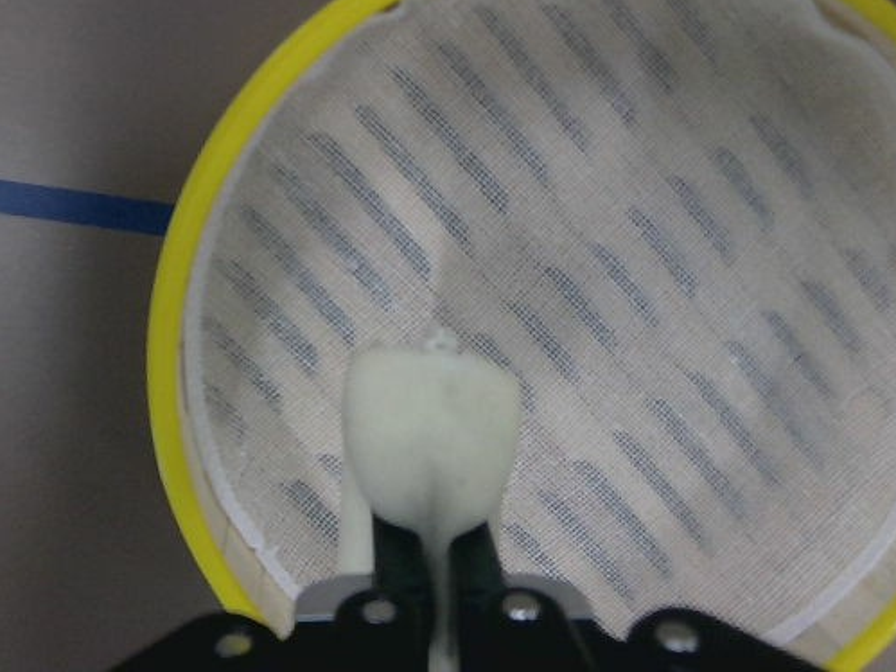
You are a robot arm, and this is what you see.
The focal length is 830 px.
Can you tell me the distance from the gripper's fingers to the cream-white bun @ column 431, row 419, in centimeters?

The distance from the fingertips to the cream-white bun @ column 431, row 419 is 2.8 centimeters.

